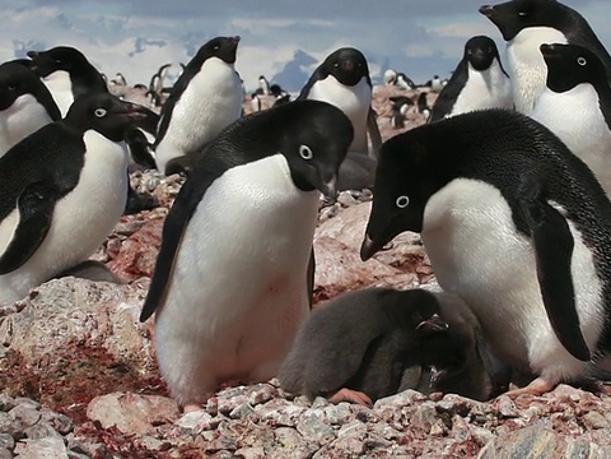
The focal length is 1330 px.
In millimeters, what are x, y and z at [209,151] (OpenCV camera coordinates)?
(-379, -309, 5267)

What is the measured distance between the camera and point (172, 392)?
5334 mm

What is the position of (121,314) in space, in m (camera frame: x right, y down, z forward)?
(-0.87, 0.40, 6.35)

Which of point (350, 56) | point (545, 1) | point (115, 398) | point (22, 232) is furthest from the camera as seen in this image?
point (350, 56)

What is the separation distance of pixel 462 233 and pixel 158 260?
1.27 metres

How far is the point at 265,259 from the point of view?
4.98 m

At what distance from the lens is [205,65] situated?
12336mm

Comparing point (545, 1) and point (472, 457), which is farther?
point (545, 1)

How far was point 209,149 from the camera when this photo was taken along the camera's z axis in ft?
17.3

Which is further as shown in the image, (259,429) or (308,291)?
(308,291)

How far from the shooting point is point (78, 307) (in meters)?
6.44

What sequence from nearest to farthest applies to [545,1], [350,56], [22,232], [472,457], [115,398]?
[472,457], [115,398], [22,232], [545,1], [350,56]

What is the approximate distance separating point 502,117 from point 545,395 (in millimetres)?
1010

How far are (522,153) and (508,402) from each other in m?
0.90

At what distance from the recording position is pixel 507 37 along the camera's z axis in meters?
9.54

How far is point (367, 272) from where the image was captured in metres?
6.92

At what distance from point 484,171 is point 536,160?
0.19 meters

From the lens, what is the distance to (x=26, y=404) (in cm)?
429

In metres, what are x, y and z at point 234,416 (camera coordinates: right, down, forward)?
(-0.24, 0.63, 4.49)

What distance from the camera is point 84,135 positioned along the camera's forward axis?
25.1 feet

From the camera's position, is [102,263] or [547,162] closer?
[547,162]

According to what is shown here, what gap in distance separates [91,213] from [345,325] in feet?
10.3

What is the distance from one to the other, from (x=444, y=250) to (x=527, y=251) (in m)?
0.34
